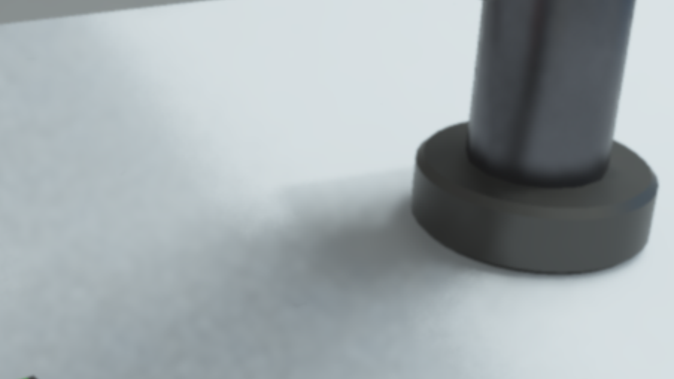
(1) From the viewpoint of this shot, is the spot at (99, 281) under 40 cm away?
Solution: no
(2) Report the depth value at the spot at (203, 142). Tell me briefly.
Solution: Somewhere near 69.4 cm.
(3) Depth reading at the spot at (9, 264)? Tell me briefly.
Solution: Approximately 55.0 cm.
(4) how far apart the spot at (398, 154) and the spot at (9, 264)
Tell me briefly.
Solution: Around 24.3 cm, point to point.
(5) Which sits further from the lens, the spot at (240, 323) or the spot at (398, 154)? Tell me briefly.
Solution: The spot at (398, 154) lies farther out.
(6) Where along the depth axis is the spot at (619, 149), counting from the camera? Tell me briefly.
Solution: 62.9 cm or so.
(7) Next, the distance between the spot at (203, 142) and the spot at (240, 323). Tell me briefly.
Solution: Roughly 19.9 cm in a straight line.
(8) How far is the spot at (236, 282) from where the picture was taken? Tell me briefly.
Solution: The camera is 54.9 cm from the spot at (236, 282).
